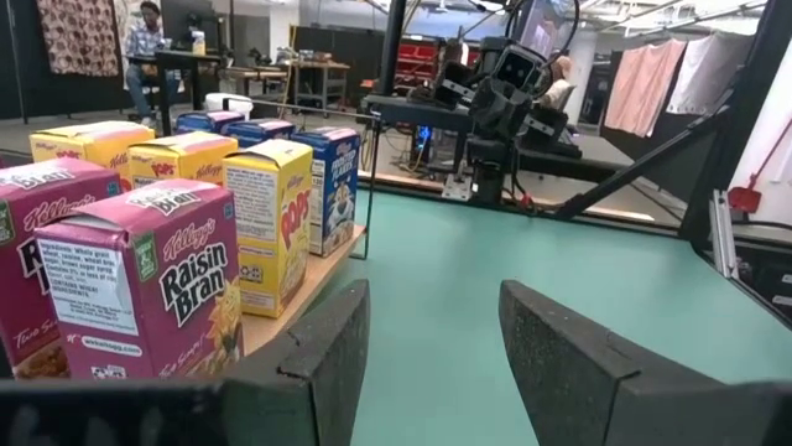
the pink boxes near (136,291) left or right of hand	left
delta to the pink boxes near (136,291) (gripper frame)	left 0.113 m; down 0.022 m; forward 0.041 m
